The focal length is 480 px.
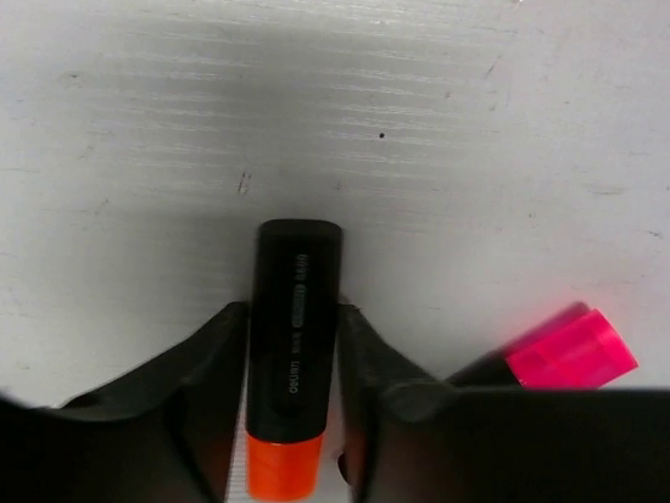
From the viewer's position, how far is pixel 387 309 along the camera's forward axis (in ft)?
0.505

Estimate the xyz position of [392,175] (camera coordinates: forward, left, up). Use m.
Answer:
(0.133, -0.016, 0.021)

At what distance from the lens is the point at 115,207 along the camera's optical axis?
13.0 centimetres

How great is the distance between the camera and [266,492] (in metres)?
0.155

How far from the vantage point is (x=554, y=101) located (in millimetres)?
128

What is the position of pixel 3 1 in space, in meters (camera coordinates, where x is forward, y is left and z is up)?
(0.105, 0.076, 0.057)

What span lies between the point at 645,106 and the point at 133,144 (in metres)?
0.136

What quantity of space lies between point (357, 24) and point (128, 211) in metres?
0.078

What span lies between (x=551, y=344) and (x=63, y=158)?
0.153m

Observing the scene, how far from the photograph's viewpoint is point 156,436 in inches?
2.61

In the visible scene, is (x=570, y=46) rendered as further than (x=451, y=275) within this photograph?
No

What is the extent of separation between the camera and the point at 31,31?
108 mm

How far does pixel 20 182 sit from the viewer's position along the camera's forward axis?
4.87 inches

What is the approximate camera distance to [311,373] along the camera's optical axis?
0.142 metres

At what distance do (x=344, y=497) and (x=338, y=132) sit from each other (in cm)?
15.0

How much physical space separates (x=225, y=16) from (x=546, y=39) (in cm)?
7.8

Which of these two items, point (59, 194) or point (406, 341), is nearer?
point (59, 194)

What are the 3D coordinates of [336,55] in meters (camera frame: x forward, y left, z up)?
(0.118, 0.000, 0.048)

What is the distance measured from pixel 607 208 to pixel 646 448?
13.0 centimetres

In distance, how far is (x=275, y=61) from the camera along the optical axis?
117 mm

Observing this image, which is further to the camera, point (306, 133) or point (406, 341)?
point (406, 341)
